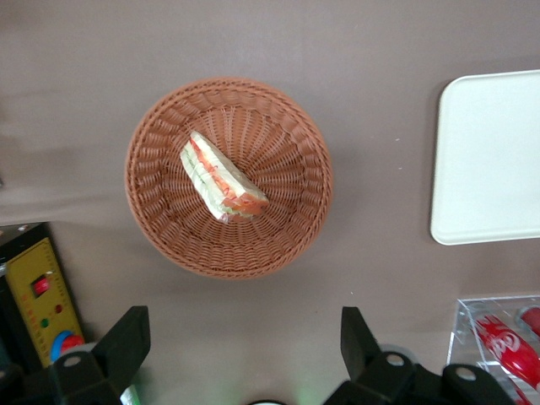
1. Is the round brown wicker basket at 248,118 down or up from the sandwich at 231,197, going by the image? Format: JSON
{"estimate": "up"}
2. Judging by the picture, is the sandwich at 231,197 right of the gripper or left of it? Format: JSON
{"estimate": "left"}
